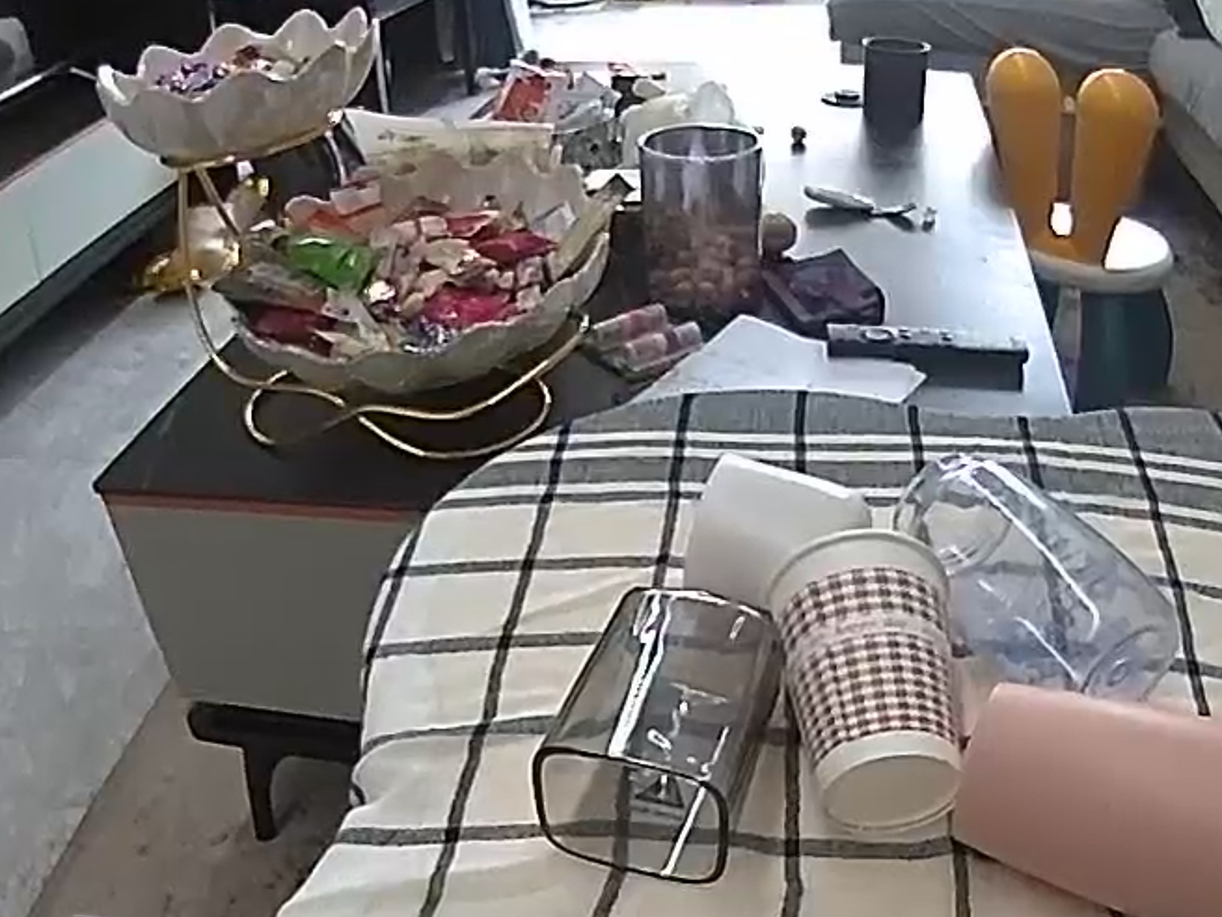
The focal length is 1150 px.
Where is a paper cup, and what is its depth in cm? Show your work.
Pixel: (863, 612)
Opposite edges: (850, 533), (884, 835)
Size in pixels = √((884 − 850)² + (835 − 533)²) = 304 px
Real size ≈ 11.0 cm
Distance = focal length × real size / size in pixels = 1150 × 11.0 / 304 = 41.6 cm
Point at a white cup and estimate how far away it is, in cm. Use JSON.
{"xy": [759, 511], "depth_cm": 44.2}
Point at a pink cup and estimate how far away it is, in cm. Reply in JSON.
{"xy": [1131, 806], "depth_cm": 33.2}
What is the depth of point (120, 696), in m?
1.202
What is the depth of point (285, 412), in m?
0.819
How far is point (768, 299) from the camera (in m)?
0.917
